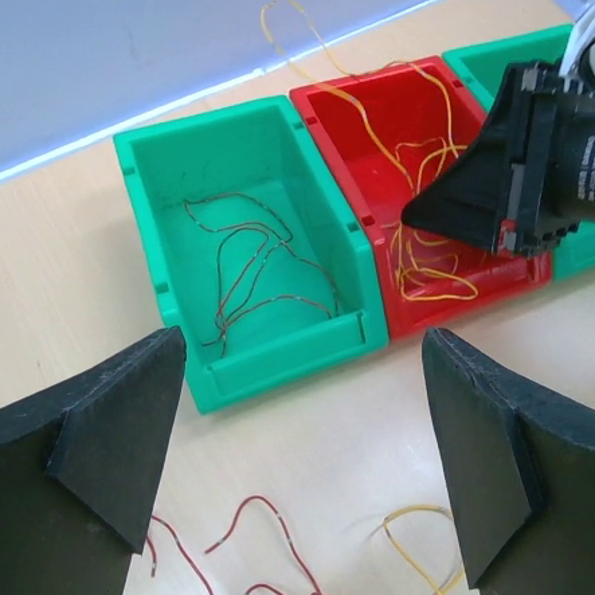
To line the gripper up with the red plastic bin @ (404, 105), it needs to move 6.6 centimeters right.
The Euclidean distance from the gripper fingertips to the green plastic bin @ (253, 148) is 24.7 centimeters.
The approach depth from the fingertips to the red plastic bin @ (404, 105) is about 25.8 centimeters.
